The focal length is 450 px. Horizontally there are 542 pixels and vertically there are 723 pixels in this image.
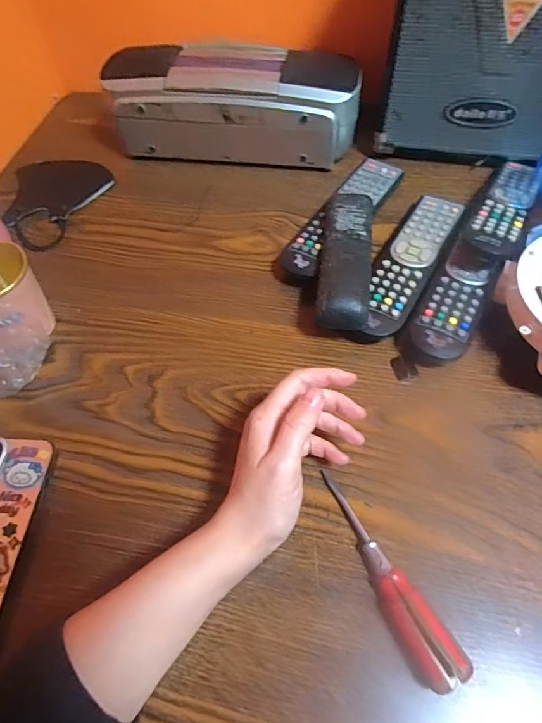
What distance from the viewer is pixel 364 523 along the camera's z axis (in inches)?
12.46

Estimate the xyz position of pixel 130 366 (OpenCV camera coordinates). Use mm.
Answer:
(-125, 4, 400)

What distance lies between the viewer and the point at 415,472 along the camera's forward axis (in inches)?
13.22

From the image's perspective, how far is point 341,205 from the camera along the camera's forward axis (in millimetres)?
435

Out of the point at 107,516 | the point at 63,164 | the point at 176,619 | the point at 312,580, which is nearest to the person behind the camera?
the point at 176,619

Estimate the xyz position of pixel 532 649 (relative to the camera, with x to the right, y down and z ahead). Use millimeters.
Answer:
(157, 173, 272)

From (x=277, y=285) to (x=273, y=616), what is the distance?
0.28 meters

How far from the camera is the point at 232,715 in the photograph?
263mm

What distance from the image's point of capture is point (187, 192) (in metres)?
0.53

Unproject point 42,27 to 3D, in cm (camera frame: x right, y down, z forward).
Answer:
(-29.7, -43.5, 59.0)

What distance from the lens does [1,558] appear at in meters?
0.31

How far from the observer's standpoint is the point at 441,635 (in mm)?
260

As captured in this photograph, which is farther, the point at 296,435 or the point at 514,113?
the point at 514,113

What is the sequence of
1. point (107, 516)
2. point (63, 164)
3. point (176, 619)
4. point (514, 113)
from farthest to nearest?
1. point (63, 164)
2. point (514, 113)
3. point (107, 516)
4. point (176, 619)

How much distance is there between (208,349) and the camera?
1.328ft

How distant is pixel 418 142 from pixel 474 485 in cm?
38.3

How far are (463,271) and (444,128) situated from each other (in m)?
0.19

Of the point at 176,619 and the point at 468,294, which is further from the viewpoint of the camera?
the point at 468,294

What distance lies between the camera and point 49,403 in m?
0.39

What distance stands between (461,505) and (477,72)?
408mm

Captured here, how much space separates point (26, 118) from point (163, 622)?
25.54 inches

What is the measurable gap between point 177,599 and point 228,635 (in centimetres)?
5.9

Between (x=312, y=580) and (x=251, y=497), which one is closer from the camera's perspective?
(x=251, y=497)
